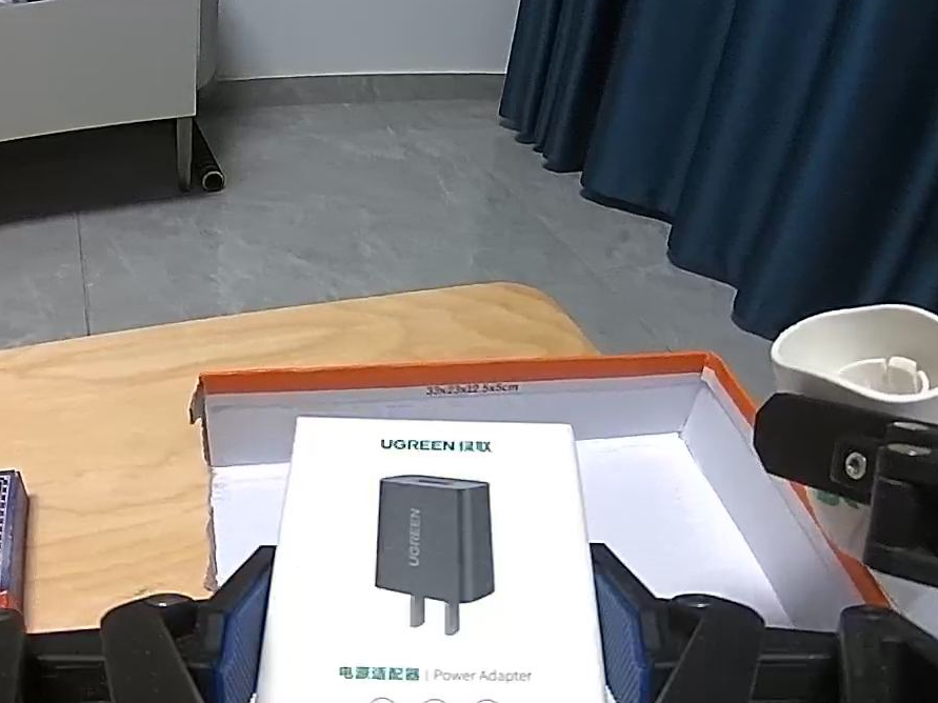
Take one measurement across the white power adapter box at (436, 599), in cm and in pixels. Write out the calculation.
Physical size ≈ 5.3 cm
Edge pixels: (268, 601), (595, 599)
Apparent size = √((595 - 268)² + (601 - 599)²) = 327 px
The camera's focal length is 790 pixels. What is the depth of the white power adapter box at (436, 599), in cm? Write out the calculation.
Depth = focal length × physical size / apparent size = 790 × 5.3 / 327 = 12.8 cm
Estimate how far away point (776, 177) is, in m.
1.113
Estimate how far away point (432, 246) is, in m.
1.250
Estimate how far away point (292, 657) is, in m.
0.116
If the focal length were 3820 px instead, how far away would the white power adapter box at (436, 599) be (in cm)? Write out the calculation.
Depth = focal length × physical size / apparent size = 3820 × 5.3 / 327 = 61.9 cm
